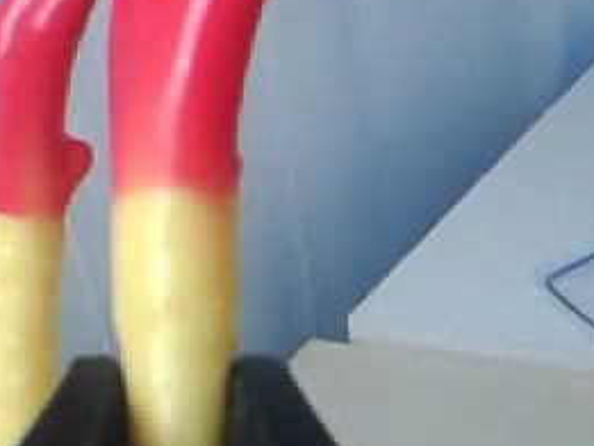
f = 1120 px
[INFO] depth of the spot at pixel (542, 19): 1628 mm
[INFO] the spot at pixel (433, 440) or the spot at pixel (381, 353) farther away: the spot at pixel (381, 353)
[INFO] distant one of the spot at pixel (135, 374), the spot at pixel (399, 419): the spot at pixel (399, 419)
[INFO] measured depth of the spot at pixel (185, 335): 107 mm
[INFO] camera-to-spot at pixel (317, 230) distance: 1160 mm
